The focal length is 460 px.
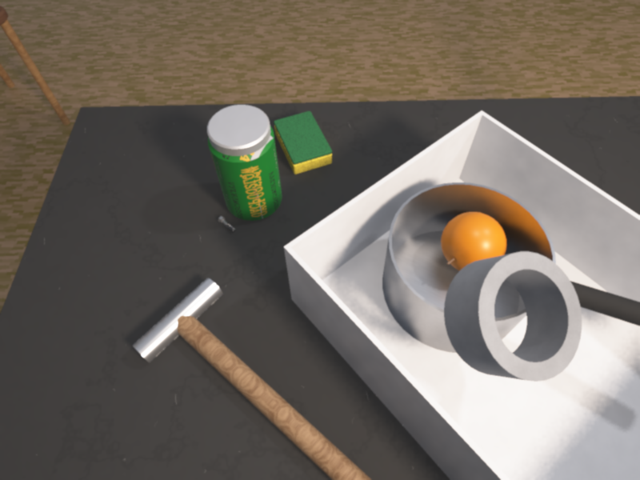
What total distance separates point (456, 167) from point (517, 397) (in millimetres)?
293

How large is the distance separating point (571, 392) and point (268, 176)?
413 mm

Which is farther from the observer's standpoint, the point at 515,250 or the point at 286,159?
the point at 286,159

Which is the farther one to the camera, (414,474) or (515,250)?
(515,250)

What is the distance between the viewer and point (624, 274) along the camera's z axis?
52.2 centimetres

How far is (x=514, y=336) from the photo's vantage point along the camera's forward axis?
1.727 feet

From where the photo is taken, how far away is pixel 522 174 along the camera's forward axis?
0.558 m

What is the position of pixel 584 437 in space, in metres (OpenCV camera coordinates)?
(0.267, 0.199, 0.468)

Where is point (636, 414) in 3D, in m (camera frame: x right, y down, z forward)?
(0.327, 0.181, 0.479)

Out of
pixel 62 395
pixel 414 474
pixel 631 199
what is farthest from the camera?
pixel 631 199

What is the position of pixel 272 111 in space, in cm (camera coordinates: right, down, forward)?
(-7.6, -20.4, 73.7)

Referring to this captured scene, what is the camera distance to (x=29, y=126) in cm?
183.1

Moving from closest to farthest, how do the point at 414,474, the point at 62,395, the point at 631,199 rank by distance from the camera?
the point at 414,474 < the point at 62,395 < the point at 631,199

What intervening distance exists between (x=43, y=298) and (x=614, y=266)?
0.673 meters

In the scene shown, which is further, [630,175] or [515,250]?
[630,175]

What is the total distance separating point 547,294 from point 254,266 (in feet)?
1.093

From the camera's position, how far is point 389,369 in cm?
41.0

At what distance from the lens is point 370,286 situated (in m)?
0.564

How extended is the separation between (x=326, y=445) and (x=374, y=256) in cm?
23.4

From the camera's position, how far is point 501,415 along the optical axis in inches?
18.90

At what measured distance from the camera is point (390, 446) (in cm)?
46.9

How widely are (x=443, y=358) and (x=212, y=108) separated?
0.516 m

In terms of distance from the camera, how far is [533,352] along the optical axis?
1.331 feet
